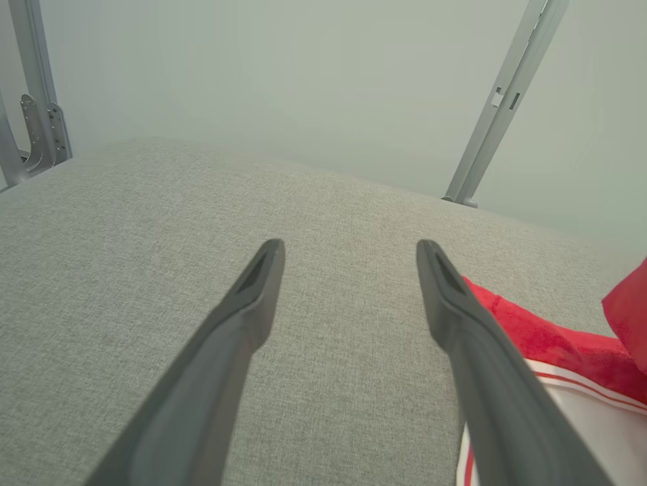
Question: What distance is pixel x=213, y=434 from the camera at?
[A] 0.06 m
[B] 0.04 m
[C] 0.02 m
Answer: A

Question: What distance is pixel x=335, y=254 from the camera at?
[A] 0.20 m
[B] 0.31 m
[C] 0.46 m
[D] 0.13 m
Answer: B

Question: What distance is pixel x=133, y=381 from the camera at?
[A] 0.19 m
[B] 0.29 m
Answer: A

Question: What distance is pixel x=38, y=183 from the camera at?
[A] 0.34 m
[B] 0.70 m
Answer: A

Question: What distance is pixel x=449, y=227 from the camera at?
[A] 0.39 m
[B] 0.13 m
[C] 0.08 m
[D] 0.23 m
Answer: A

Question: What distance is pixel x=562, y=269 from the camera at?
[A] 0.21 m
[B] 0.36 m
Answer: B

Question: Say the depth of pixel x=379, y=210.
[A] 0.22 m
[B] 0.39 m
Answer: B

